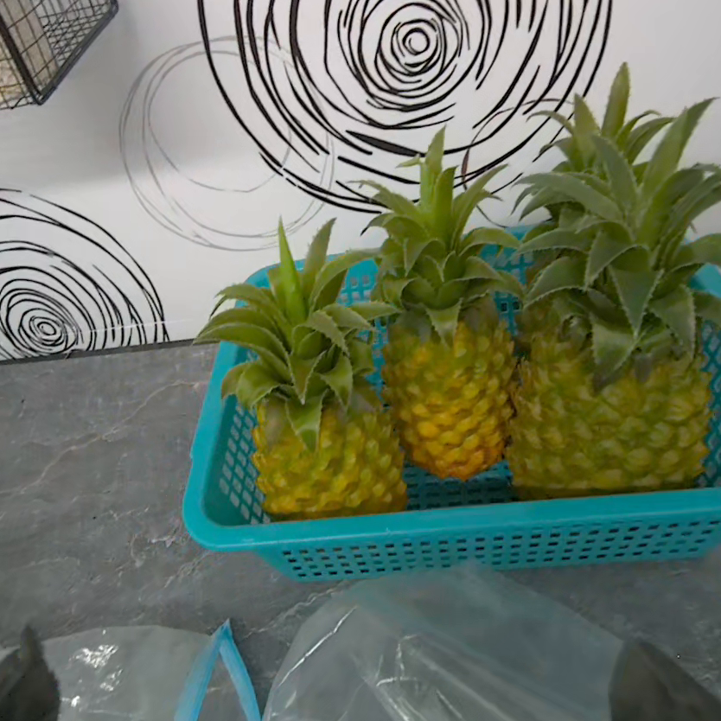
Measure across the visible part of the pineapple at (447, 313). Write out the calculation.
Real size ~ 21.9 cm
Endpoints: (441, 130), (454, 477)
Apparent size = sqrt((454 - 441)**2 + (477 - 130)**2) = 347 px
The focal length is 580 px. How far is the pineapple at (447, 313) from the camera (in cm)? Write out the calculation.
Depth = focal length * real size / apparent size = 580 * 21.9 / 347 = 36.6 cm
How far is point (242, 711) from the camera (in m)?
0.354
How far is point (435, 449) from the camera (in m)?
0.404
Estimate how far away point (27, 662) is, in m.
0.087
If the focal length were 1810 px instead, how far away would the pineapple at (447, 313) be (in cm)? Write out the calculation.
Depth = focal length * real size / apparent size = 1810 * 21.9 / 347 = 114.2 cm
